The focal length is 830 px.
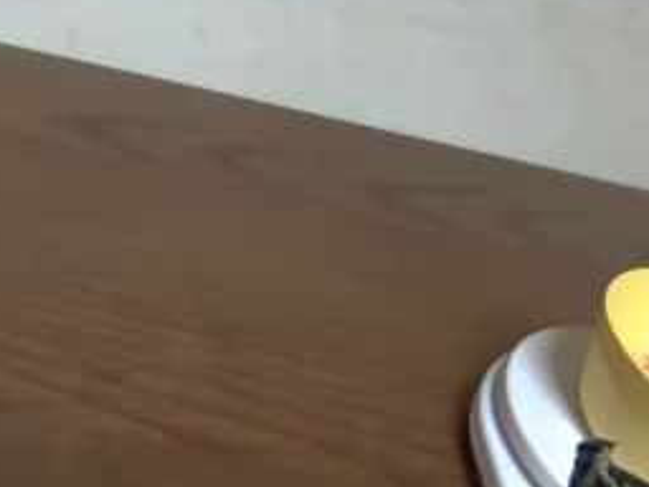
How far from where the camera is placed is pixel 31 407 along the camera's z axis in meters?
0.31

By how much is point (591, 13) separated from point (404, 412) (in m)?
0.36

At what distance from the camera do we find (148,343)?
360 millimetres

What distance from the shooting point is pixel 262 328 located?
0.40 meters

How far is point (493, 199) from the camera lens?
0.60 m

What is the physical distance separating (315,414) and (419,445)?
46mm

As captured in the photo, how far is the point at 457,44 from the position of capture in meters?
0.62

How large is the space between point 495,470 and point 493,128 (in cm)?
36.8

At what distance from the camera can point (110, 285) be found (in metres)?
0.39

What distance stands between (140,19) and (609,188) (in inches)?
15.12

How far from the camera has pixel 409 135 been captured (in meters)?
0.65

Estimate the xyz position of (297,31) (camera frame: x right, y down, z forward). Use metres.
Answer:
(-0.021, -0.152, 0.595)

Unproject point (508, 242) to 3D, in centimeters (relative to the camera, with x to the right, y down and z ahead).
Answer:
(11.3, -0.1, 55.4)

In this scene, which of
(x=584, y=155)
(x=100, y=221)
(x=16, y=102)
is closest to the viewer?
(x=100, y=221)

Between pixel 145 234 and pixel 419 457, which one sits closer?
pixel 419 457

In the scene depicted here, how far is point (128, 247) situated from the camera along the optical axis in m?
0.41

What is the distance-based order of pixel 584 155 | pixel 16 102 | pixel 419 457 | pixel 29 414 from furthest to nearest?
pixel 584 155, pixel 16 102, pixel 419 457, pixel 29 414

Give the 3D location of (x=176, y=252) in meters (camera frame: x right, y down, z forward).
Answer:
(-0.078, 0.005, 0.425)

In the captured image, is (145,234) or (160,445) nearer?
(160,445)

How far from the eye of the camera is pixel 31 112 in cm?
49.7

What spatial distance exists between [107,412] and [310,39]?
36.1 centimetres

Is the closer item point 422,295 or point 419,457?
point 419,457

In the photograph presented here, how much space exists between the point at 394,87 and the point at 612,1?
158 millimetres
